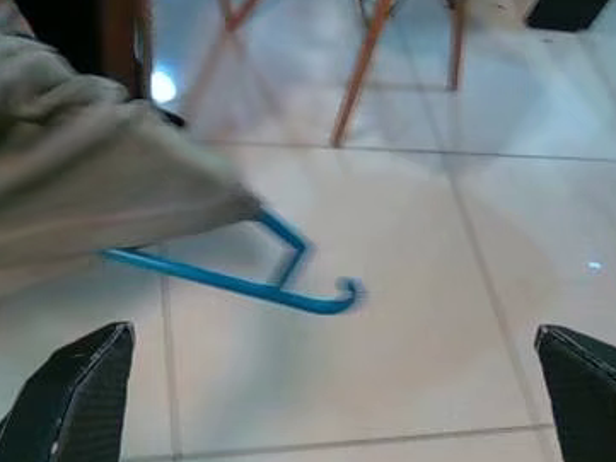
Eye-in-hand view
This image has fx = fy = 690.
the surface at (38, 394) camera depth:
8.2 cm
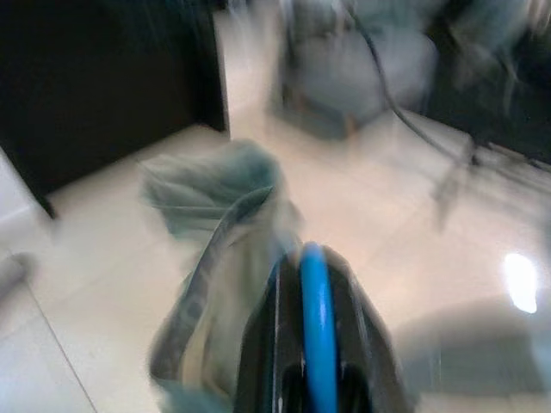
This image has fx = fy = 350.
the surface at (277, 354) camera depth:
7.2 cm
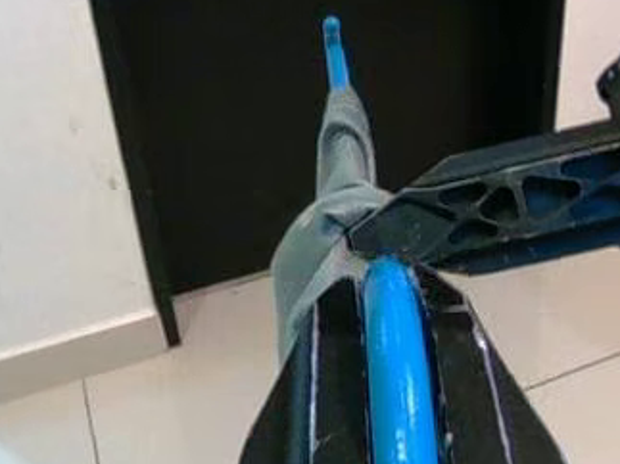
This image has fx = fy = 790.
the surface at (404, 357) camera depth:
8.1 cm
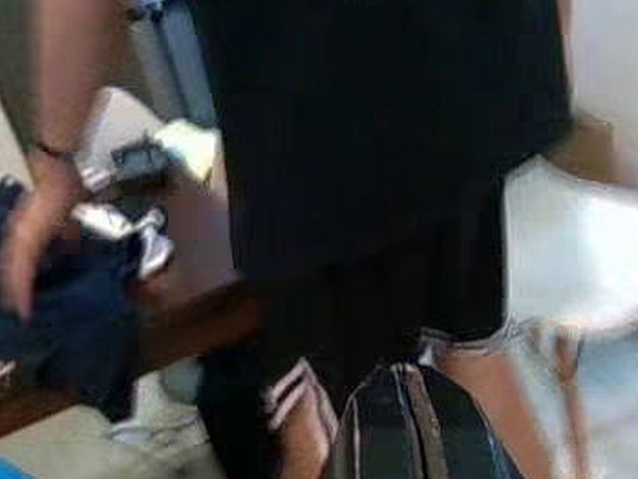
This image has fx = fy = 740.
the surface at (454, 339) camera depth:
83.6 cm
